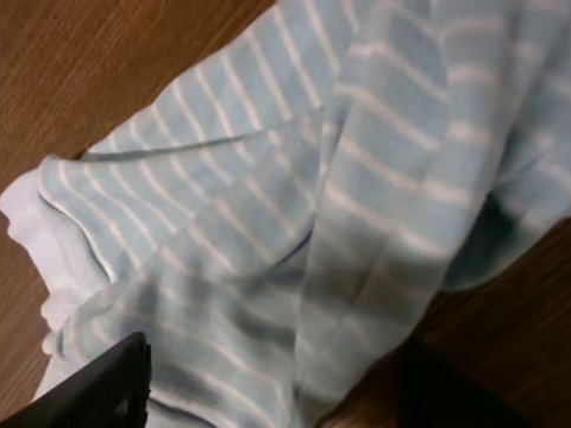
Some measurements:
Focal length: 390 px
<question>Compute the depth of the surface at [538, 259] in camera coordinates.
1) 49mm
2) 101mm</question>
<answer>2</answer>
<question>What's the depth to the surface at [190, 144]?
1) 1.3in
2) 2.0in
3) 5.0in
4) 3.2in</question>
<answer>3</answer>
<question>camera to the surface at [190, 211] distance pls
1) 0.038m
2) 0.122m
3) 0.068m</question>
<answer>2</answer>
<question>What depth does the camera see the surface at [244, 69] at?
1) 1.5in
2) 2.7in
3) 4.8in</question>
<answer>3</answer>
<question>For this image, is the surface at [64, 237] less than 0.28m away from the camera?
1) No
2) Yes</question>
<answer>2</answer>
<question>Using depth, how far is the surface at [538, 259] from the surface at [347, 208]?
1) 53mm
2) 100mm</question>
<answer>1</answer>
